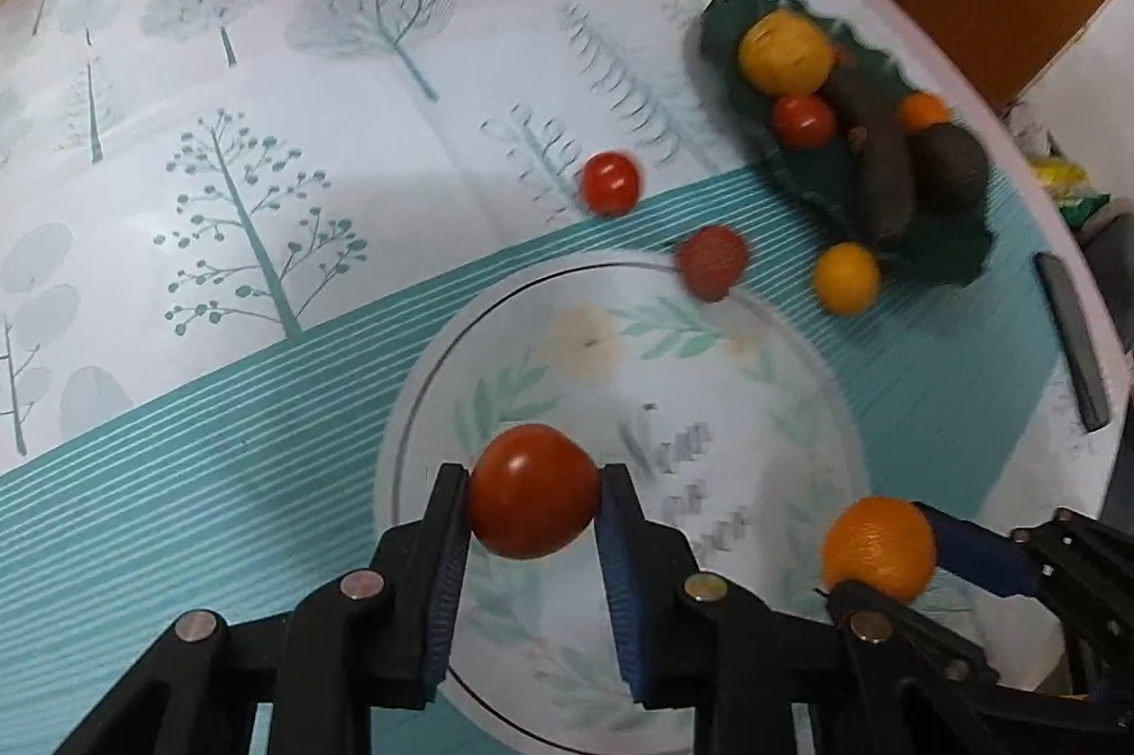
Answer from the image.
**Checking: how far is the white plate at (x=730, y=421) from my camera right now? A rough figure will do.**
20 centimetres.

**What gripper opening do I need for the tomato at (x=534, y=486)? A rough figure will do.**
3 centimetres.

**Find the depth of the large orange fruit at (x=879, y=543). A rough figure will do.**
13 centimetres.

**Camera distance of the tomato at (x=534, y=486)? A rough figure will do.**
11 centimetres.

